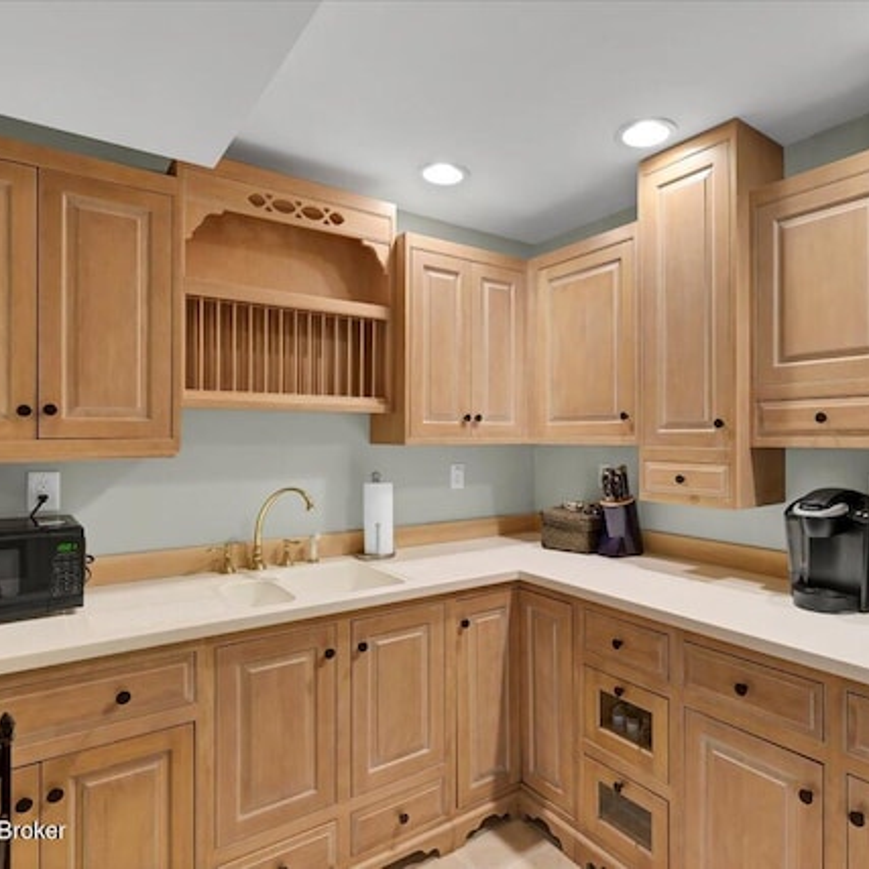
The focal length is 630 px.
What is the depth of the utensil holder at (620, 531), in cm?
253.3
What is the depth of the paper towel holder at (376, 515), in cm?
252.1
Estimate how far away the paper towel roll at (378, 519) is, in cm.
252.9
